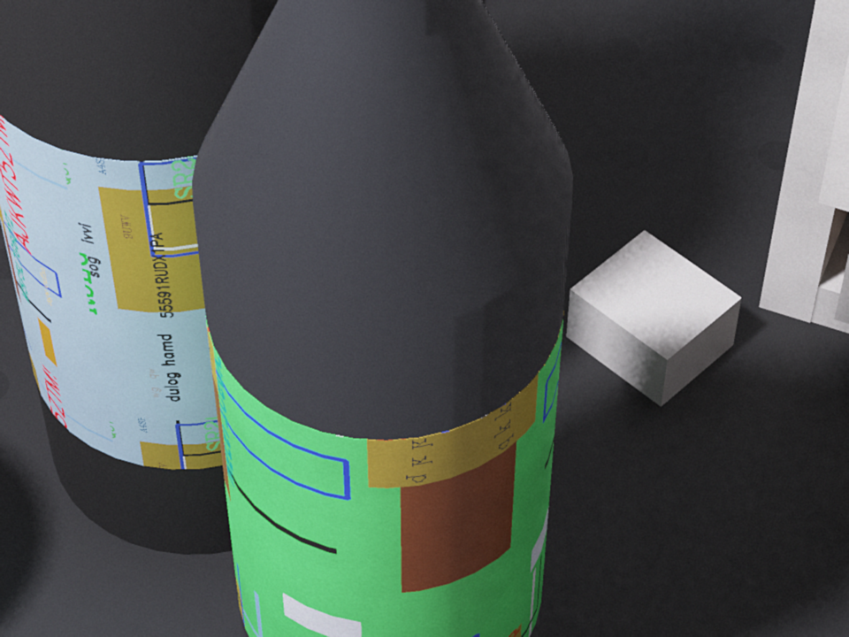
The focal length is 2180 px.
how far away is the block at pixel (653, 317) from the camera in this shot
[metres] A rough figure will do. -> 0.63 m
Tell me if the spot at (448, 433) is nearer to the camera than 0.28 m. Reply YES or NO. -> NO
If you measured from the camera, would the spot at (175, 345) or the spot at (171, 62) be closer? -> the spot at (171, 62)
Say the depth of the spot at (691, 585). [metres] A rough figure will do. -> 0.59 m
